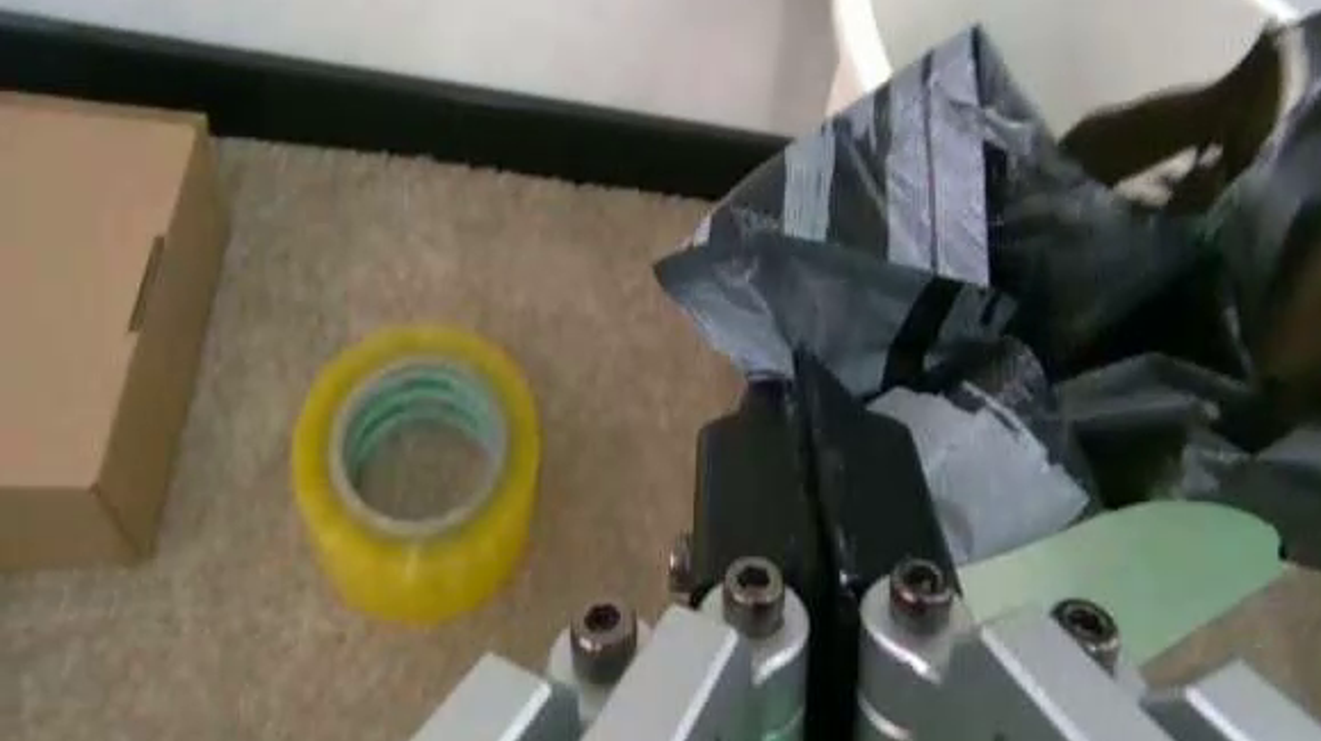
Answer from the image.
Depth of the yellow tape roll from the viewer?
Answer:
around 35.7 cm
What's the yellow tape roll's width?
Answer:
around 11.6 cm
